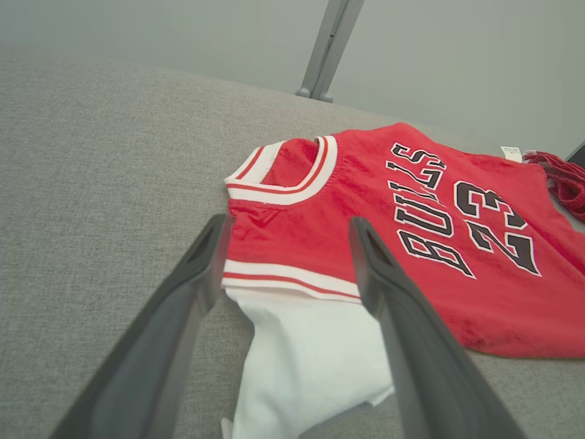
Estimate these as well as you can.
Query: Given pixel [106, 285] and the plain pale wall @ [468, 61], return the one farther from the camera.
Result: The plain pale wall @ [468, 61] is further.
